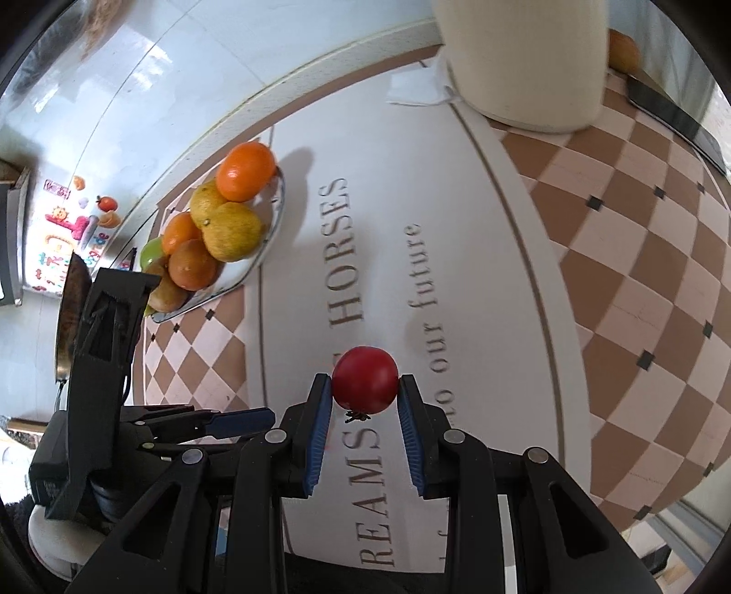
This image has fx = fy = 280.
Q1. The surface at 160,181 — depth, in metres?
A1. 0.399 metres

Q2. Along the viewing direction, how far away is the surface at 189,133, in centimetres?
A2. 33.5 centimetres

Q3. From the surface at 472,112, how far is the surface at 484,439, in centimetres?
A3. 27.6 centimetres

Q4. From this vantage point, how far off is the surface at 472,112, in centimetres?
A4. 20.5 centimetres

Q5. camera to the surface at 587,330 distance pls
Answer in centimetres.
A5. 14.0 centimetres

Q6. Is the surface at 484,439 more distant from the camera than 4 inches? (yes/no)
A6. yes

